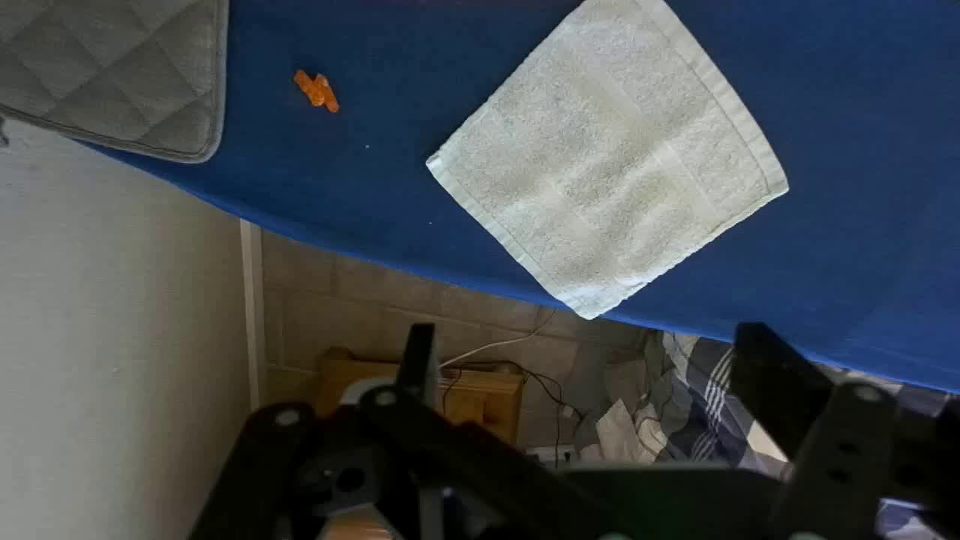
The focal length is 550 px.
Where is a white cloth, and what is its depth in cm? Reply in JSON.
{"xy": [608, 163], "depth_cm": 47.8}
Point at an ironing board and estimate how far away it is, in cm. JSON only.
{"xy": [835, 268], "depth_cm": 52.1}
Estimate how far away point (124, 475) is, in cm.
111.1
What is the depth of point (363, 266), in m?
1.59
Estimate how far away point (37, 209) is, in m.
0.77
